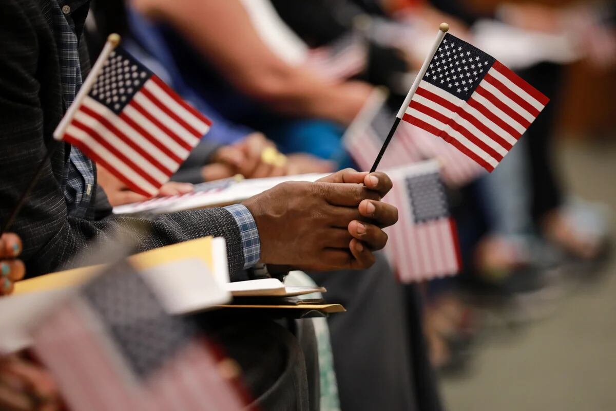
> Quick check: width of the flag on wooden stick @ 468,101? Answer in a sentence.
From the image, the width of the flag on wooden stick @ 468,101 is estimated at 13 cm.
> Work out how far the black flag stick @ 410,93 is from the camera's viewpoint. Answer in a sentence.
Seen from the camera, the black flag stick @ 410,93 lies at a depth of 117 cm.
